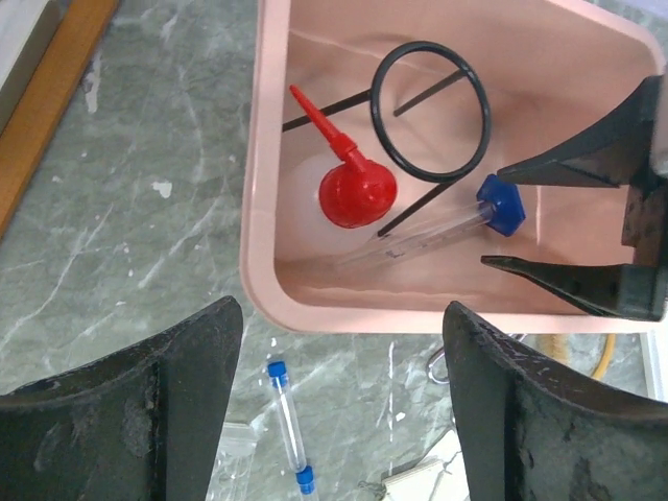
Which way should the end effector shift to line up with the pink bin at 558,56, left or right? right
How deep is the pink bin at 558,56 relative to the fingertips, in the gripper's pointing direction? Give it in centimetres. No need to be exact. 27 centimetres
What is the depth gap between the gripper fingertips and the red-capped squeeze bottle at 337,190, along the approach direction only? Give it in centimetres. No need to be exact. 8 centimetres
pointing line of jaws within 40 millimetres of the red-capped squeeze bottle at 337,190 yes
